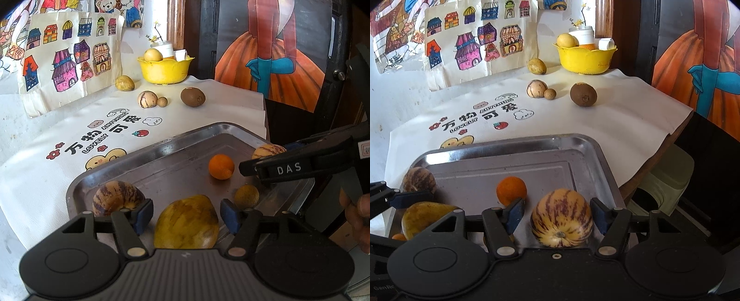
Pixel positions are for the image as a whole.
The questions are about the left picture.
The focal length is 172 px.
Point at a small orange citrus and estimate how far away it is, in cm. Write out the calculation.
Pixel: (221, 166)
Endpoints: (208, 163), (234, 170)
Size in the image = sqrt((234 - 208)**2 + (170 - 163)**2) = 27 px
Physical size ~ 3.4 cm
Distance = focal length * physical size / size in the image = 172 * 3.4 / 27 = 21.7 cm
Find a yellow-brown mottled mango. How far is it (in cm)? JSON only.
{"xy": [187, 223], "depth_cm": 10.9}
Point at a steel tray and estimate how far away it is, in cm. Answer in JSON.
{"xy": [175, 148], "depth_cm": 26.8}
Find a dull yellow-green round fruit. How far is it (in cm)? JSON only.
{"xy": [246, 197], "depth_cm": 17.5}
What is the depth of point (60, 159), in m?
0.247
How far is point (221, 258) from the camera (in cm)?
5.6
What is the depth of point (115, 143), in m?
0.289
